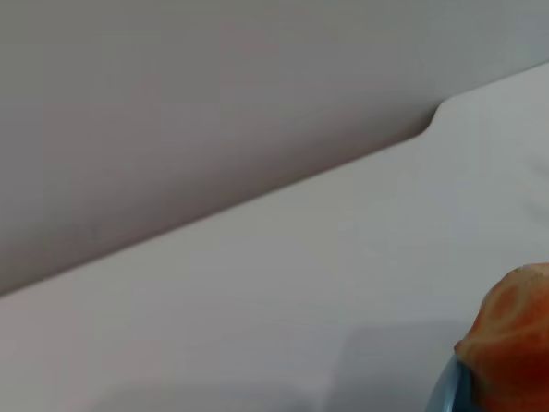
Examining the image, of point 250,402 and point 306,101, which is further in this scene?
point 306,101

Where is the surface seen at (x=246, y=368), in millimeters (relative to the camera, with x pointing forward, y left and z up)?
(275, 14, -79)

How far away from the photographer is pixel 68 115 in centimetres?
26.4

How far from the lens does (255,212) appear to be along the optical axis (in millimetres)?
346

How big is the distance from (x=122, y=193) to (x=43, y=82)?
0.287 feet

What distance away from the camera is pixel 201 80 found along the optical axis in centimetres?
29.2

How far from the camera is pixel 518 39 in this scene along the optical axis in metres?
0.431

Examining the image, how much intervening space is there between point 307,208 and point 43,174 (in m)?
0.153

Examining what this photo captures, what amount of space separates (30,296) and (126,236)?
69 mm

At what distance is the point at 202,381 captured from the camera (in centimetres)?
26.9

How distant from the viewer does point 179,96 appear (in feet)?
0.956

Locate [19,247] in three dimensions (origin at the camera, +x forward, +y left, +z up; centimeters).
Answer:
(30.6, 13.7, -2.2)

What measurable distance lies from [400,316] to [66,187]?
7.44 inches

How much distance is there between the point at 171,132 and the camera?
0.306m

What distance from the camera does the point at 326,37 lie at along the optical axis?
31.8 cm

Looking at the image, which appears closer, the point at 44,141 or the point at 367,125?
the point at 44,141

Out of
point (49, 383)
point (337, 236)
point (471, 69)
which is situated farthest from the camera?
point (471, 69)
